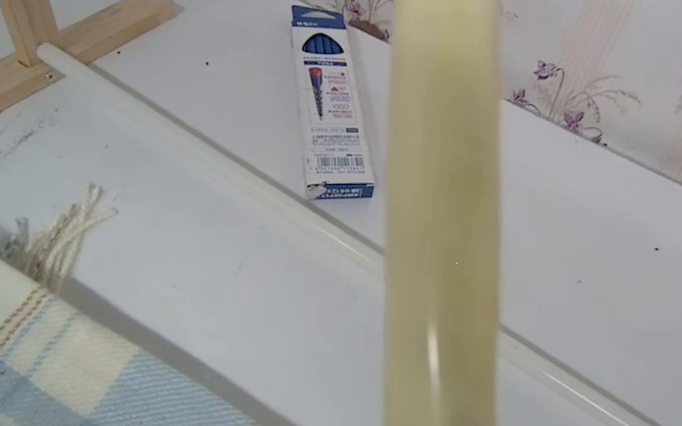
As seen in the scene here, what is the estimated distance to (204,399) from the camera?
31.0cm

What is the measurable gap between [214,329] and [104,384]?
0.064 meters

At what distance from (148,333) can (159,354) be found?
1.4 cm

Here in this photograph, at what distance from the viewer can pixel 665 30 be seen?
444mm

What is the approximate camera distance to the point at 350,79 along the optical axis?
1.588 feet

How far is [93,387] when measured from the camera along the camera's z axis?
1.023ft

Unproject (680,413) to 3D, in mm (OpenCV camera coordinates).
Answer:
(219, 121, 346)

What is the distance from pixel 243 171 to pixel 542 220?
0.732 ft

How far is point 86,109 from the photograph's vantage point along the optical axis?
1.493 ft

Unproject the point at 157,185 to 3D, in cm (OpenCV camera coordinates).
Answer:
(-11.9, -1.8, 41.8)

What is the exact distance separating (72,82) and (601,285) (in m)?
0.416

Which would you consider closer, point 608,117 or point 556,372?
point 556,372

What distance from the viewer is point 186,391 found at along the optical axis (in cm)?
31.2

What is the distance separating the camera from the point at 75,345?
1.050ft

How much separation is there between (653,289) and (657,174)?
155 millimetres

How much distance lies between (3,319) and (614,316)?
366 millimetres

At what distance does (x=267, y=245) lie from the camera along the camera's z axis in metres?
0.396

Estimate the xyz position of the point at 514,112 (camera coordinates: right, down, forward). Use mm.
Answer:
(159, -84, 508)

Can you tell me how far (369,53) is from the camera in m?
0.533
